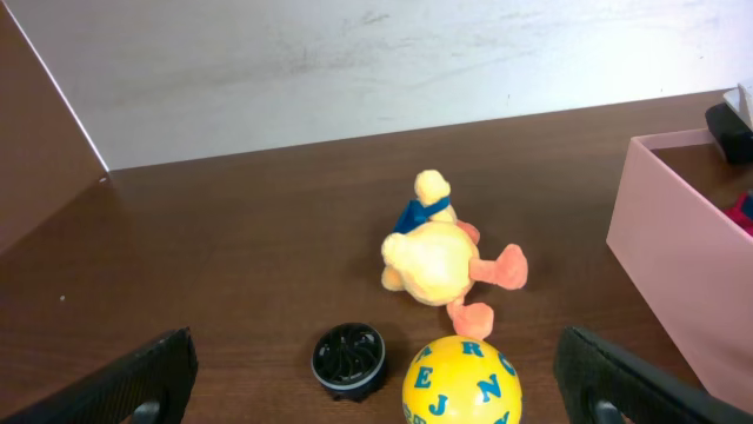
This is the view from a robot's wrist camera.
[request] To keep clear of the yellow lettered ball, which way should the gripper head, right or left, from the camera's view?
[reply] Left
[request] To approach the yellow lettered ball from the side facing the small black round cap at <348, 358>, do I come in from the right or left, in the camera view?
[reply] Left
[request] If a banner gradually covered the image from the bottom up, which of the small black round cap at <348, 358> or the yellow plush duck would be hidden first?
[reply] The small black round cap
